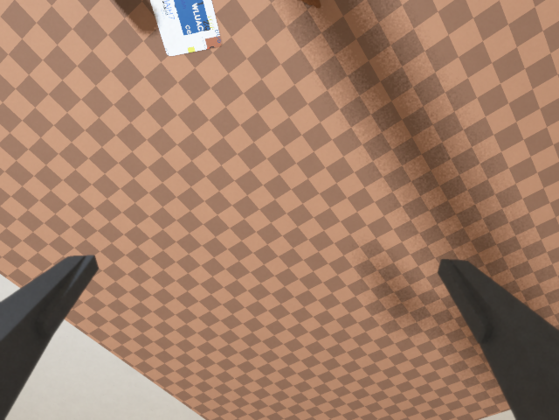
distance from the surface at (532, 276) to the surface at (421, 358)? Answer in cm. Number only.
Answer: 19.9
Let me know the depth of the surface at (421, 358). Answer in cm. Number only.
Answer: 55.7
camera to the surface at (445, 157) distance pls
Answer in cm. Number only.
Answer: 39.0
quick check: the surface at (532, 276) or the surface at (337, 35) closer to cam?
Answer: surface at (337, 35)
Calculate the distance from the surface at (132, 60) to the surface at (445, 157). Answer in cm. Number only.
Answer: 33.4
